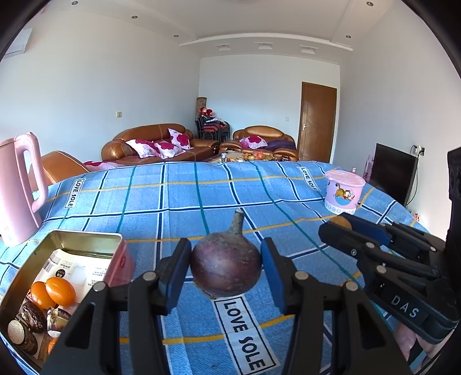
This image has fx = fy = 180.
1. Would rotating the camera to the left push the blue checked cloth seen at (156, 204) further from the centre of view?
no
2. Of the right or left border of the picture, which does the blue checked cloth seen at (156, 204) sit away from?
right
